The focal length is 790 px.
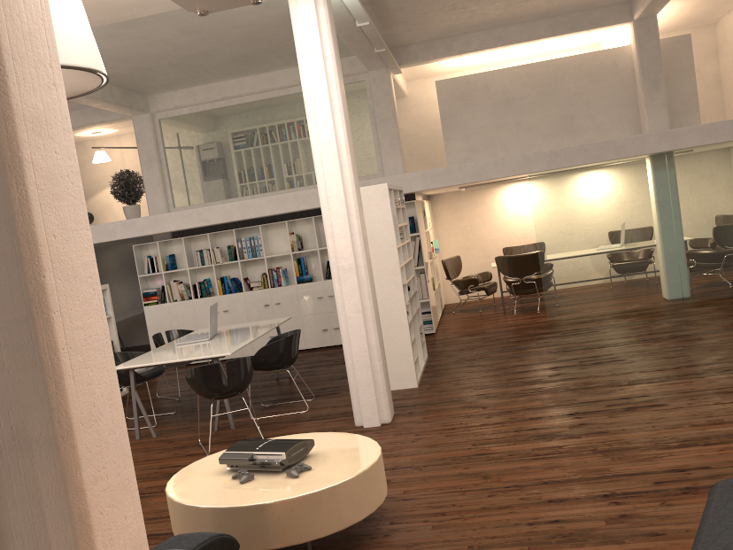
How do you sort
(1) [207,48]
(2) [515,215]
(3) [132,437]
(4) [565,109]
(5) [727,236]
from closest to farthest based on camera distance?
(3) [132,437] < (1) [207,48] < (5) [727,236] < (4) [565,109] < (2) [515,215]

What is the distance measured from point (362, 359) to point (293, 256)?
21.2 feet

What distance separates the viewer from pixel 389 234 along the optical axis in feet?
33.5

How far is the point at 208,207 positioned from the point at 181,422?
5.24 m

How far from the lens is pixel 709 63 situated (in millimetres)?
17560

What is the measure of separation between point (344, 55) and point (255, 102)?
79.1 inches

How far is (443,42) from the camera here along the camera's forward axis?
14476 millimetres

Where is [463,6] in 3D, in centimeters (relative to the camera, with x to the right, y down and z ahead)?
(151, -420, 1241)

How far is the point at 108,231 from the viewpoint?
1478 centimetres

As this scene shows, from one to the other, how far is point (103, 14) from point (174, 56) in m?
3.82

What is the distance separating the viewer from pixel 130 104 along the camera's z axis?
1454 centimetres

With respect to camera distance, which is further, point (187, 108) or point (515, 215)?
point (515, 215)

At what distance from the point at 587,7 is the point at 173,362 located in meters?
9.50

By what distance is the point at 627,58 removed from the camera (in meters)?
14.6

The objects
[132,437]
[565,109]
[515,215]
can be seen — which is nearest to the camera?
[132,437]

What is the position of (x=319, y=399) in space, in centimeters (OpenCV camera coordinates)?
(-64, 167, 1048)

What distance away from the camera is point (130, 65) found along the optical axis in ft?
41.6

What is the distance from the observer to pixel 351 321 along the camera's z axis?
339 inches

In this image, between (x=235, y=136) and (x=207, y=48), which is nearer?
(x=207, y=48)

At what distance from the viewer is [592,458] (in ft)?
21.8

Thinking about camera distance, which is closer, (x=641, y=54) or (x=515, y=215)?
(x=641, y=54)

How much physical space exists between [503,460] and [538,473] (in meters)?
0.51

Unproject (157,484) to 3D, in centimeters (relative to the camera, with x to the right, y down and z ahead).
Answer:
(-209, 209, 775)
